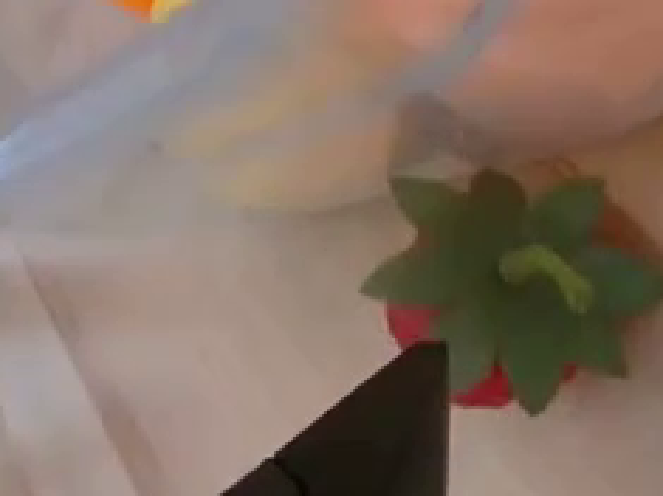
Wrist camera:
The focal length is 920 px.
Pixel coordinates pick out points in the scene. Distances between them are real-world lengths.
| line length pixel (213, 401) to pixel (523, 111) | 136 mm |
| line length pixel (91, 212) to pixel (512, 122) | 199 mm |
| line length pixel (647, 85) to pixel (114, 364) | 198 mm |
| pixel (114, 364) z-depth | 279 mm |
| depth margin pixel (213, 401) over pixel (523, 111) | 112 mm |
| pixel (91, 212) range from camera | 301 mm |
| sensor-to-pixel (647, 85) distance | 120 mm |
